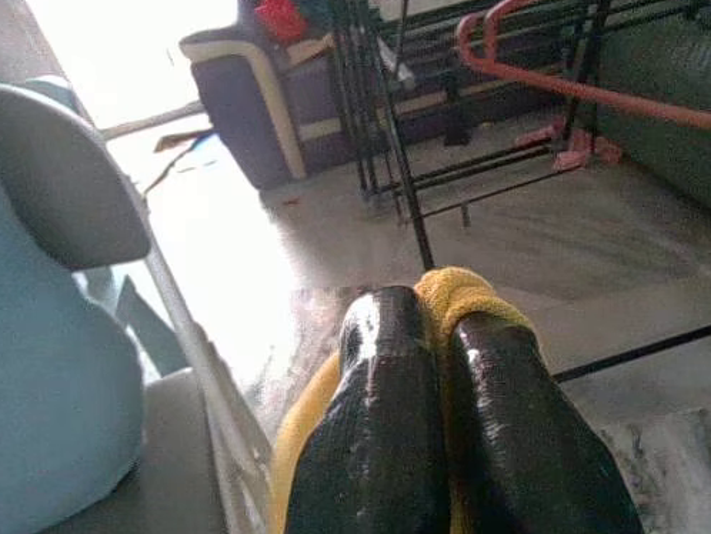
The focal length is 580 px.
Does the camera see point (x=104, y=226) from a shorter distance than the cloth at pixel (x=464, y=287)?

No

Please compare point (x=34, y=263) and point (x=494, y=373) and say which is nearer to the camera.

point (x=494, y=373)

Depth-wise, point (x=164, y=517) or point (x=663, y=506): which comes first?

point (x=164, y=517)

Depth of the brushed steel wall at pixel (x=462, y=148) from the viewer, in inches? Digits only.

Not found

